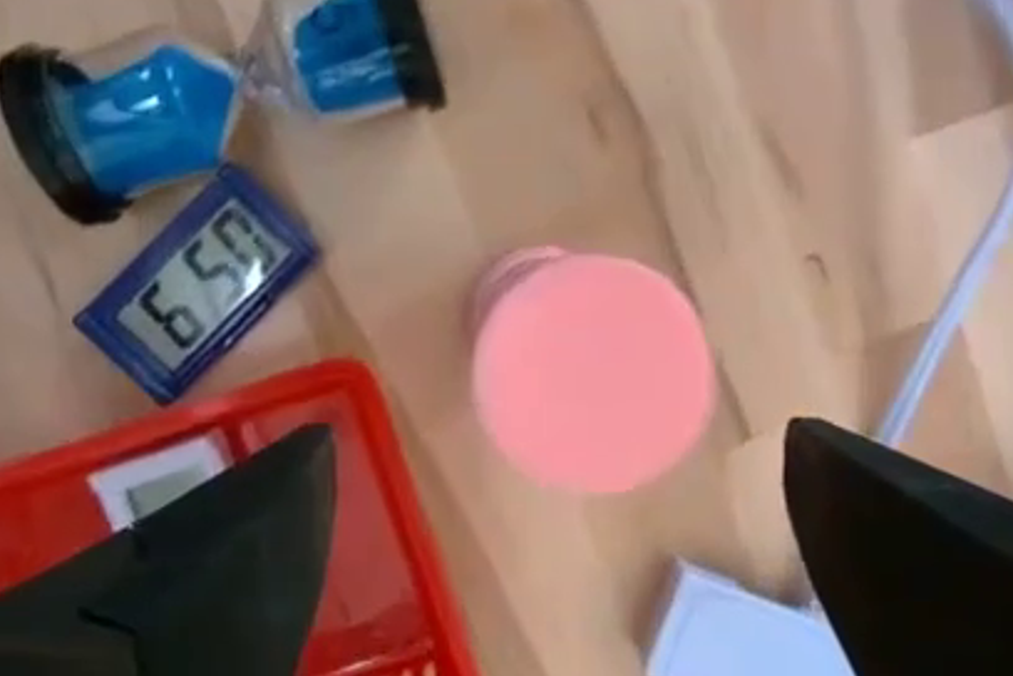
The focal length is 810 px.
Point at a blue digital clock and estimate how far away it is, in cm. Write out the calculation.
Position in the image: (189, 296)
Edge pixels: (120, 365), (277, 206)
Size in pixels = sqrt((277 - 120)^2 + (365 - 206)^2) = 223 px
Real size ≈ 6.1 cm
Distance = focal length * real size / size in pixels = 810 * 6.1 / 223 = 22.2 cm
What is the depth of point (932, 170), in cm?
24.7
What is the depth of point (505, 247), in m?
0.24
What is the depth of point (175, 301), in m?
0.22
